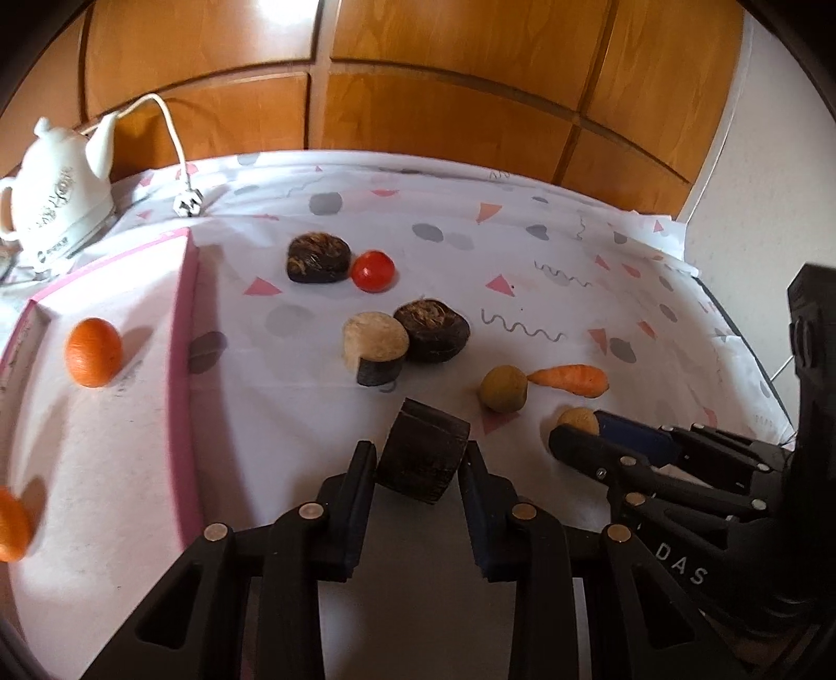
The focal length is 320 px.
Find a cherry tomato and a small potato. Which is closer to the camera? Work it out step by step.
Cherry tomato: at (372, 270), depth ≈ 20.0 cm
Small potato: at (581, 416), depth ≈ 14.6 cm
Comparison: 14.6 < 20.0
Closer: small potato
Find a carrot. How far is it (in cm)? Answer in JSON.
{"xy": [579, 378], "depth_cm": 17.5}
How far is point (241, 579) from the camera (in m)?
0.06
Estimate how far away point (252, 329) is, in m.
0.17
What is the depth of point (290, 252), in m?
0.20
